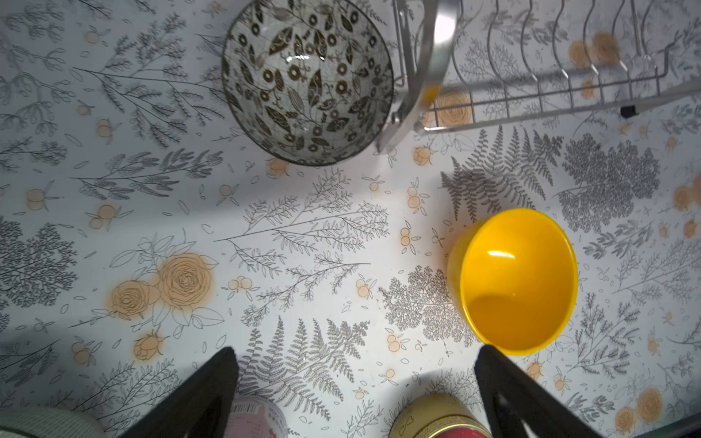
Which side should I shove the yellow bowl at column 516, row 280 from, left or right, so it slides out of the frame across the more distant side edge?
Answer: right
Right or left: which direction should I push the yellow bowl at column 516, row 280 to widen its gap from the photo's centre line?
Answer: right
